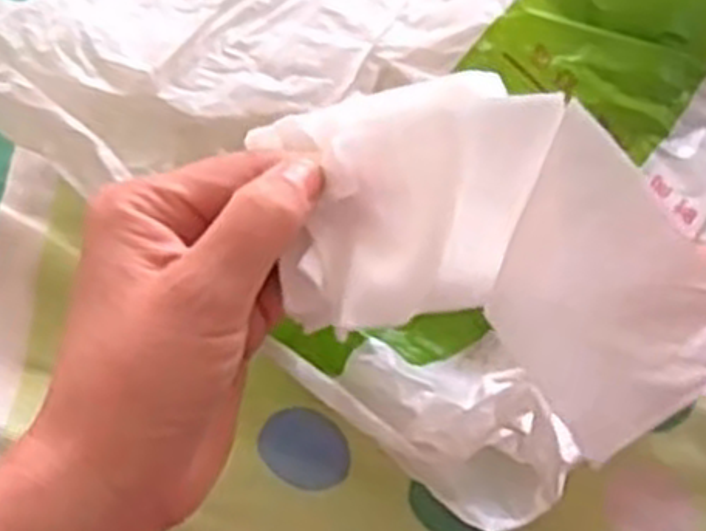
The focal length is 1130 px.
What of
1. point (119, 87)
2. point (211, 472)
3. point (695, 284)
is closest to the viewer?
point (695, 284)

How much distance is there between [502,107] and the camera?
312mm

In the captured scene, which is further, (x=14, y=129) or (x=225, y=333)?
(x=14, y=129)

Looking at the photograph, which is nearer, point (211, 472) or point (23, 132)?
point (211, 472)

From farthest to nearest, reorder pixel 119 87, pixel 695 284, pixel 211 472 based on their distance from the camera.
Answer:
pixel 119 87, pixel 211 472, pixel 695 284

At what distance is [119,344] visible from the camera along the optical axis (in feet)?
0.987

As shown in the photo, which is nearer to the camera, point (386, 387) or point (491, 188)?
point (491, 188)

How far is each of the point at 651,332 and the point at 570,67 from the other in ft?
0.413

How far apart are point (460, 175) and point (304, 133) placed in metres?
0.051

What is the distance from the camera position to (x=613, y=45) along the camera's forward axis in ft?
1.341

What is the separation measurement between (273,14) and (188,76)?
0.041 meters

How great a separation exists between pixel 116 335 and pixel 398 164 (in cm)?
9.1

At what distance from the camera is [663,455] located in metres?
0.408

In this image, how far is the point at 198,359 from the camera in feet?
0.993

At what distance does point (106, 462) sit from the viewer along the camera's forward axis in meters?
0.302

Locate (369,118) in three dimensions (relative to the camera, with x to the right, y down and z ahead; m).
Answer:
(0.005, -0.042, 0.322)

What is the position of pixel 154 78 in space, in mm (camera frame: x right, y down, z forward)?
(-72, -68, 404)

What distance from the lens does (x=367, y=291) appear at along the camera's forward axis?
1.050 feet

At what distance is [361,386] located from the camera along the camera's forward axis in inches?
14.46

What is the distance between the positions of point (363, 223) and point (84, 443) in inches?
3.85

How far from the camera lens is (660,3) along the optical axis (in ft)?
1.342

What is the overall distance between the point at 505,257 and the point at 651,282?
41mm

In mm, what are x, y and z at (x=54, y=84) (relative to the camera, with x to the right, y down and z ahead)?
(-111, -67, 410)
